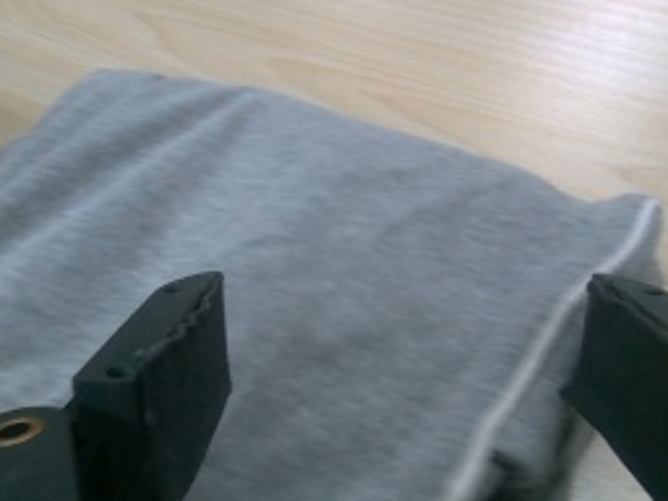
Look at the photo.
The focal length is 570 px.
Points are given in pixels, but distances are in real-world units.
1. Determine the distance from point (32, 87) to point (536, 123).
21.5 centimetres
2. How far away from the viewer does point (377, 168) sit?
16.8 centimetres
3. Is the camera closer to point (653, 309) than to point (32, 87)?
Yes
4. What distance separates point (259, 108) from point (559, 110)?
11.0 centimetres
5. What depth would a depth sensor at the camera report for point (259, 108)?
18.6 centimetres
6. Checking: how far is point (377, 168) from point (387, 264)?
3.7 centimetres
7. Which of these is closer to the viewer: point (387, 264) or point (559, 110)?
Point (387, 264)
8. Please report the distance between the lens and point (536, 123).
20.6 centimetres
